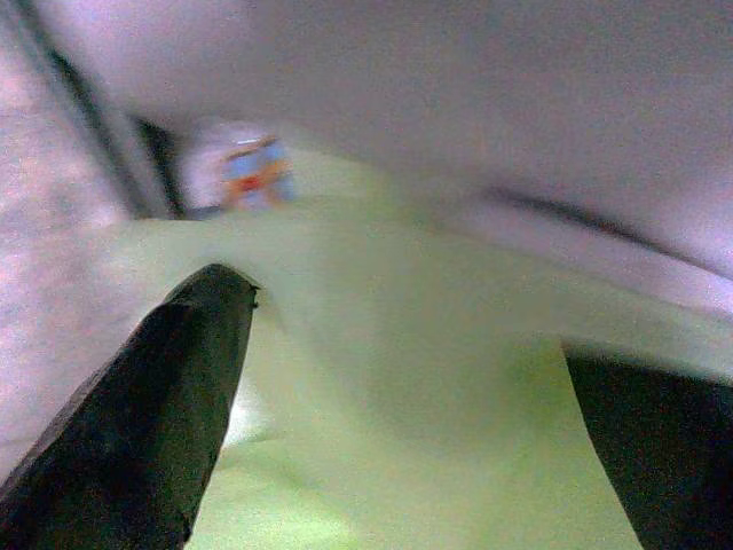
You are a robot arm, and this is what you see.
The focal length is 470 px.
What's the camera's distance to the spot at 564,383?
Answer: 85mm.
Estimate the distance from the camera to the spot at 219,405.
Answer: 80mm.
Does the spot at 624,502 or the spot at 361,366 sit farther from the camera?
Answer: The spot at 361,366.
